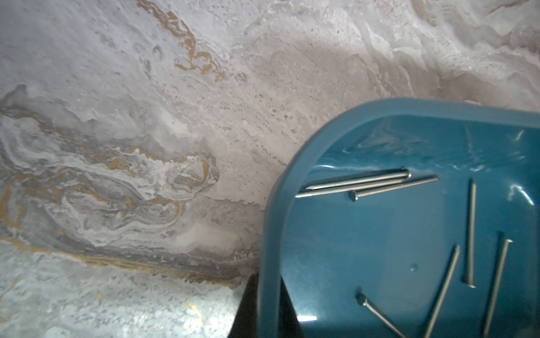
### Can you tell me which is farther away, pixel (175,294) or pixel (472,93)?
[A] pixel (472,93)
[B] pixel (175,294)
[A]

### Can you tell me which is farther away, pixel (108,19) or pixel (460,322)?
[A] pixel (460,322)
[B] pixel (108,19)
[A]

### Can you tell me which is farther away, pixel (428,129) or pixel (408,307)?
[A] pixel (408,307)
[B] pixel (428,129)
[A]

